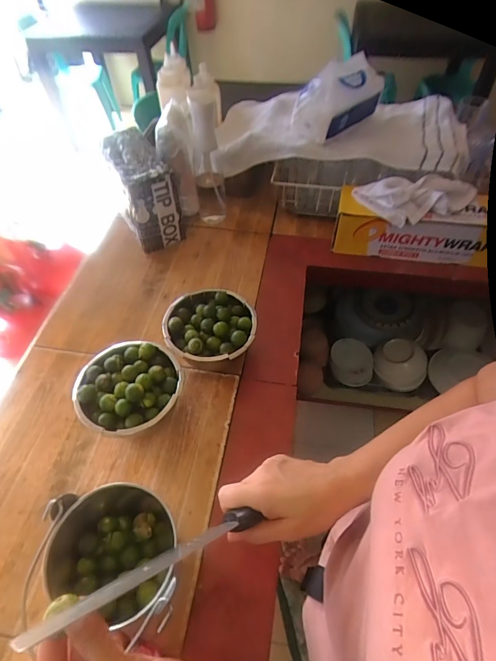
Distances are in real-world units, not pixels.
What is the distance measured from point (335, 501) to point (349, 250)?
600 mm

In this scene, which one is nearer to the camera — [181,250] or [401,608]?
[401,608]

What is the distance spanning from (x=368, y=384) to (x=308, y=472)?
1016 mm

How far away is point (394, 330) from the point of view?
1.36 meters

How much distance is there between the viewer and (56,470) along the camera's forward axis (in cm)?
57.0

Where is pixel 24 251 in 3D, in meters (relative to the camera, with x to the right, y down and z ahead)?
(-0.809, -0.284, 1.375)

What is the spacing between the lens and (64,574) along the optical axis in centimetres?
43.7

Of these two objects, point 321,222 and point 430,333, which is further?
point 430,333

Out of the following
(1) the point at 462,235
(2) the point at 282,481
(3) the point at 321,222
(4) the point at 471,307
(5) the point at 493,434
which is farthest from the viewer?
(4) the point at 471,307

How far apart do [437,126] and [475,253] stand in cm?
31.3

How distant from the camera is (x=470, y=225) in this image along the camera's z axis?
0.75 metres

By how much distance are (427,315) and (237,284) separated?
33.00 inches

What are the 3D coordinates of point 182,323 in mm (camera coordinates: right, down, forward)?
(-110, -11, 640)

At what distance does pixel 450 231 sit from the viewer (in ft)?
2.51

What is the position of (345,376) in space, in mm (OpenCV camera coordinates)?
(338, 160, 1322)

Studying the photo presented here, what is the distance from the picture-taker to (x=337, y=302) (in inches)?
58.08

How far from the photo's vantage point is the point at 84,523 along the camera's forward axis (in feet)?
1.56

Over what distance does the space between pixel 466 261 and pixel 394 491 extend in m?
0.69

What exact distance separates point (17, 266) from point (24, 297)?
113mm

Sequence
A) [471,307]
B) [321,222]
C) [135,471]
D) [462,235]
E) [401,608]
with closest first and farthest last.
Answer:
[401,608]
[135,471]
[462,235]
[321,222]
[471,307]

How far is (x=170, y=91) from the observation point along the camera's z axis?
3.428ft

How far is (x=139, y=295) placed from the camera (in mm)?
797

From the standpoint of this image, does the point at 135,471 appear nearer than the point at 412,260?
Yes
